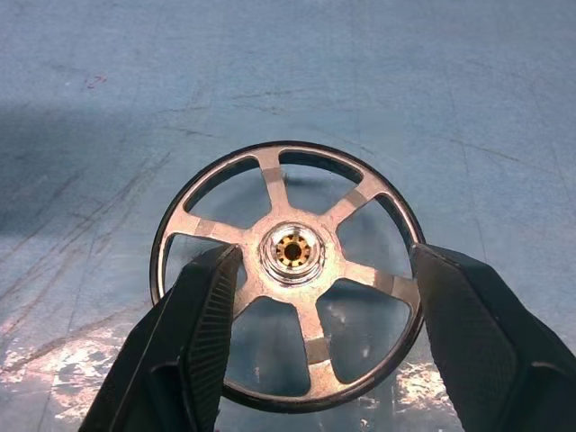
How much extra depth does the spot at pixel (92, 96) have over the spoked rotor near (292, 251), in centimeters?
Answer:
The extra depth of the spot at pixel (92, 96) over the spoked rotor near (292, 251) is 6.7 cm.
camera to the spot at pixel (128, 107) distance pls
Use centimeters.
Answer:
The distance from the camera to the spot at pixel (128, 107) is 17.0 cm.
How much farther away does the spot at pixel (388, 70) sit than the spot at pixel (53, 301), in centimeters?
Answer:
In this image, the spot at pixel (388, 70) is behind the spot at pixel (53, 301) by roughly 4.8 cm.
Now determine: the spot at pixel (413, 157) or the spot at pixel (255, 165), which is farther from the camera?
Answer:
Between the spot at pixel (413, 157) and the spot at pixel (255, 165), the object deeper in the scene is the spot at pixel (413, 157).
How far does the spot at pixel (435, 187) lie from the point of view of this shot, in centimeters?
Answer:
The image puts the spot at pixel (435, 187) at a depth of 15.2 cm.
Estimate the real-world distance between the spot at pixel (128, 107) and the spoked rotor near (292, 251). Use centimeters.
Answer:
As the crow flies, the spot at pixel (128, 107) to the spoked rotor near (292, 251) is 11.9 cm.
